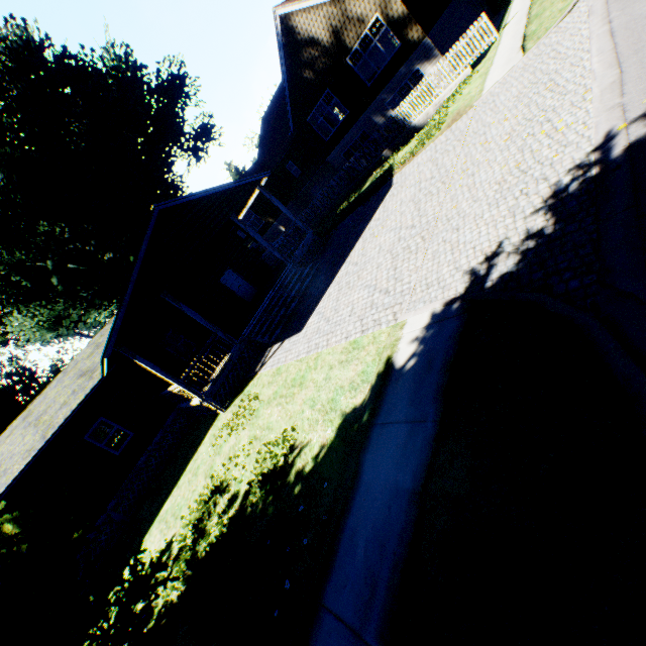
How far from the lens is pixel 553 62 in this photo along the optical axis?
813 centimetres

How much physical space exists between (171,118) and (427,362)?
1559 inches

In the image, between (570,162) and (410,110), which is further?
(410,110)

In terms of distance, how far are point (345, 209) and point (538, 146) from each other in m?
14.2

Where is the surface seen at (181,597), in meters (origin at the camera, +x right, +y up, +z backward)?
(-2.75, -5.32, -6.27)

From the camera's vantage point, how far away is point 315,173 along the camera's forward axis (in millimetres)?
32062

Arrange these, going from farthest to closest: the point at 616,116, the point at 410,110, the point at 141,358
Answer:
the point at 410,110 > the point at 141,358 > the point at 616,116

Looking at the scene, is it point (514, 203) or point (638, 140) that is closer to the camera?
point (638, 140)

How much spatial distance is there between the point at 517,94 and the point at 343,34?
16.1 m

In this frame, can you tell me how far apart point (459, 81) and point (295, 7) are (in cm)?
1079

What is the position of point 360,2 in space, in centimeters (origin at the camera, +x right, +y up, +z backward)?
(211, 1786, -1800)

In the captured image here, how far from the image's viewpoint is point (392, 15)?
58.7ft

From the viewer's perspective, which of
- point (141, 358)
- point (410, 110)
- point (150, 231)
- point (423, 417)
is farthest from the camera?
point (410, 110)

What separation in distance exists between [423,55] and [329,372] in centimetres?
2092

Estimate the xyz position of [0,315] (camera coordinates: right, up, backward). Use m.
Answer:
(-22.62, 0.53, -22.66)

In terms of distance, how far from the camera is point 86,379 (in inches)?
576

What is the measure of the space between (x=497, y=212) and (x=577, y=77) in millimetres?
3781

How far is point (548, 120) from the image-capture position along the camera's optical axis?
253 inches

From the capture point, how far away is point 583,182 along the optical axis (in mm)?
4605

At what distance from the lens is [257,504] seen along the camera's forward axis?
6305mm

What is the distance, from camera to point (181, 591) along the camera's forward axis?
6480mm

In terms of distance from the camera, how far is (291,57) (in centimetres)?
2147

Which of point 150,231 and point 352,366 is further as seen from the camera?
point 150,231
